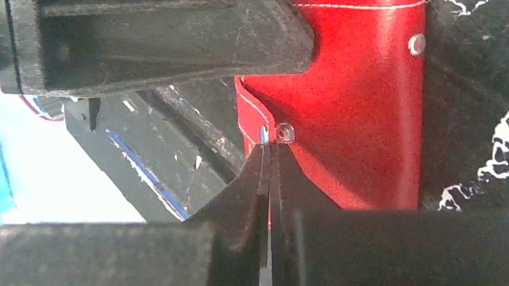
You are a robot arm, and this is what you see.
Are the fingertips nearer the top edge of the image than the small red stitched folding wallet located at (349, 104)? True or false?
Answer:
false
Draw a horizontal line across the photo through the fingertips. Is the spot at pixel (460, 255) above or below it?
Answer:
below
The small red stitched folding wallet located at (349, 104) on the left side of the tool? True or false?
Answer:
false
